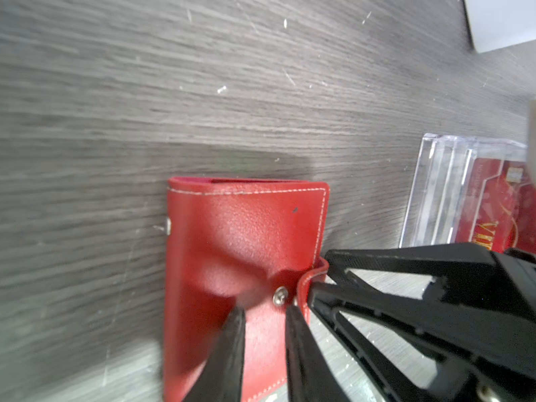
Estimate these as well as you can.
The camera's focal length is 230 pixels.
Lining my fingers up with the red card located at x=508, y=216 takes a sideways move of 8 inches right.
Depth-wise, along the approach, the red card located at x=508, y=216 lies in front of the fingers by 3 inches.
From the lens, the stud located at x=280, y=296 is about 4 inches away.
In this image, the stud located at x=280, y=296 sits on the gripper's right.
